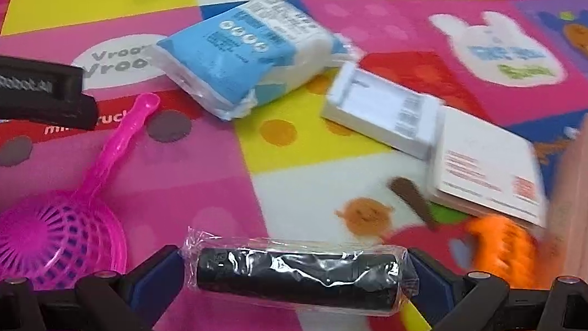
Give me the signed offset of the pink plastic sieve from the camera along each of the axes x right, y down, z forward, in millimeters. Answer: (-102, 36, 156)
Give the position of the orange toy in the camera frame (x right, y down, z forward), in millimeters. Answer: (109, 47, 190)
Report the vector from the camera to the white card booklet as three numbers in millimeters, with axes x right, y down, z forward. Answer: (122, 15, 239)
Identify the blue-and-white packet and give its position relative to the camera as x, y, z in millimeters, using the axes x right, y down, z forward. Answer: (-28, -61, 245)
